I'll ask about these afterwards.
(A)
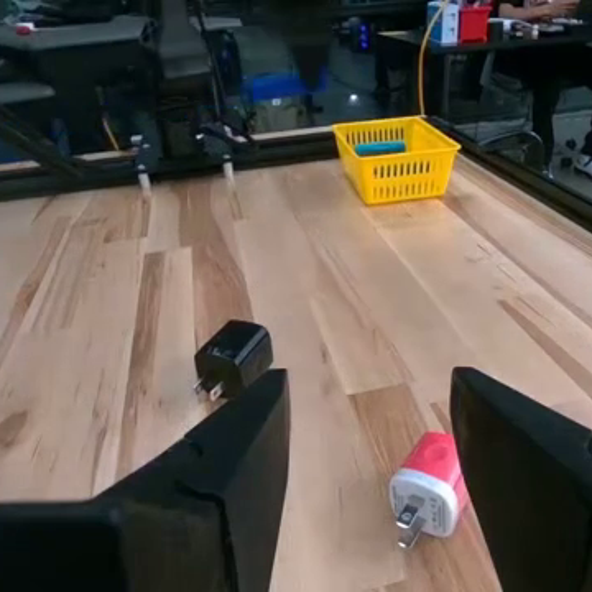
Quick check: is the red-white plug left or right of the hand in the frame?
right
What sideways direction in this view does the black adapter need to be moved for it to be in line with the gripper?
right
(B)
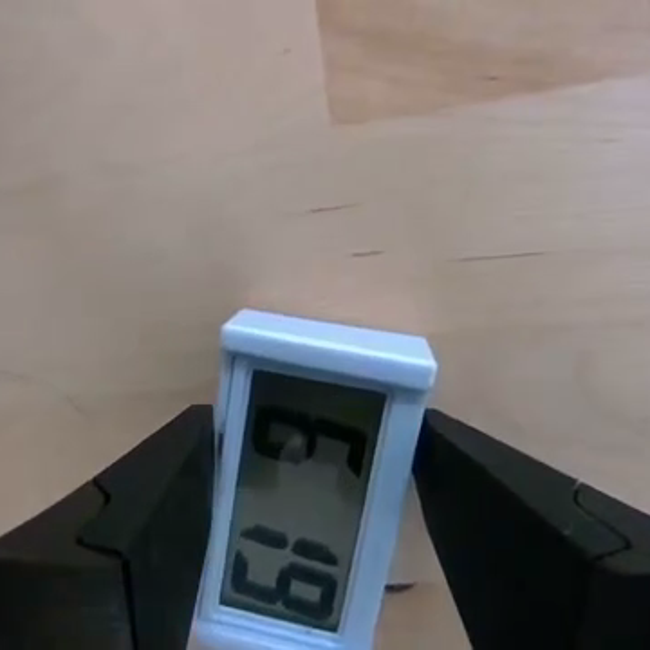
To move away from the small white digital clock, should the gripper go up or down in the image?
down
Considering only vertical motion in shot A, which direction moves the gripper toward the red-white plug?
down
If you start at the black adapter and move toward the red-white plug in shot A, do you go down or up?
down
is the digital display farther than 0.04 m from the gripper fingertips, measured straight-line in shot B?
no
